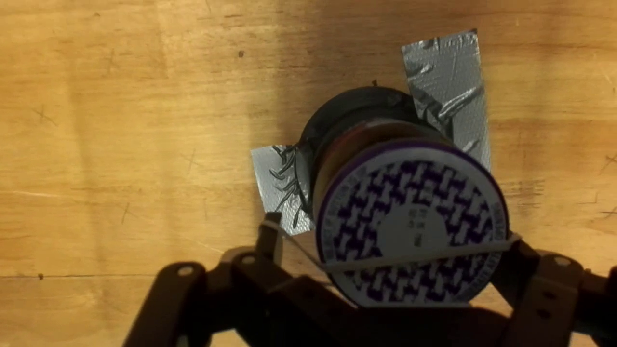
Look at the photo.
The picture puts the spot at (44, 45) at a depth of 240mm.
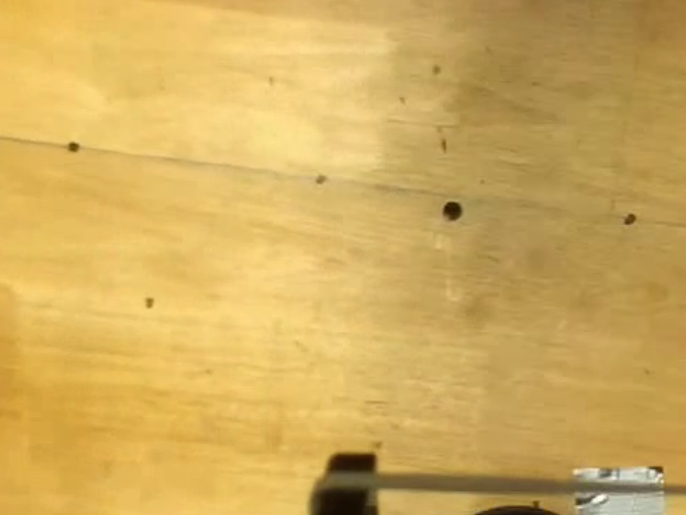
The picture puts the spot at (172, 224) at a depth of 549mm.
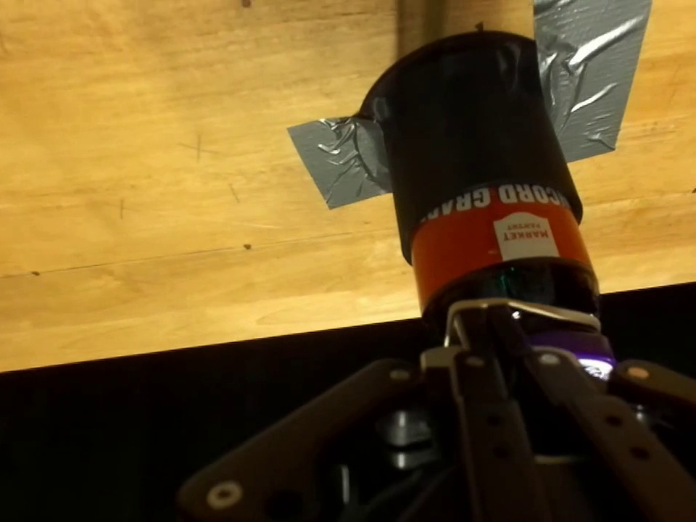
The picture puts the black flared holder seen at (470, 124) at a depth of 210mm.
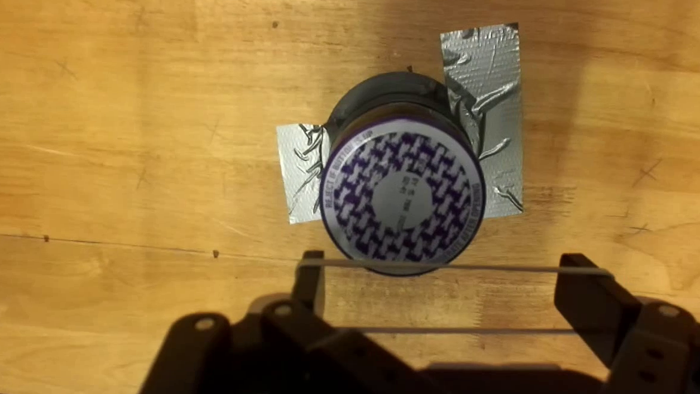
The picture puts the spot at (337, 131) at a depth of 293mm.
